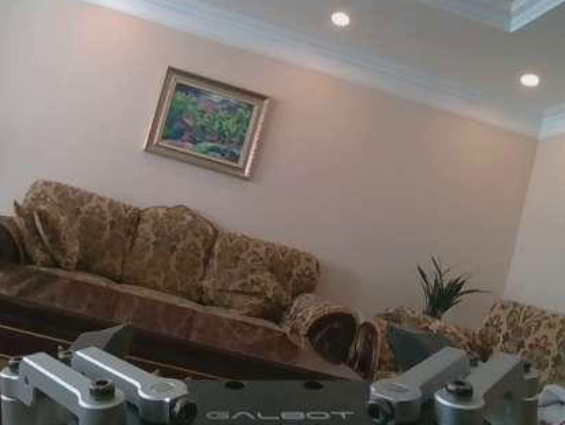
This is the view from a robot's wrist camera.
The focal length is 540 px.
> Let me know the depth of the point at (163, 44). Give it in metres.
The camera is 3.814 metres from the point at (163, 44).
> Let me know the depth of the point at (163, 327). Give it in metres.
The camera is 1.849 metres from the point at (163, 327).
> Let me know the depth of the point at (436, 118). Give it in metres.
The camera is 4.229 metres from the point at (436, 118).
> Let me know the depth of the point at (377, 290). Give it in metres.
The camera is 4.041 metres from the point at (377, 290).
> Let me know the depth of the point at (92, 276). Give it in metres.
The camera is 3.193 metres from the point at (92, 276).
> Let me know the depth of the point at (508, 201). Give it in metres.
The camera is 4.310 metres from the point at (508, 201).
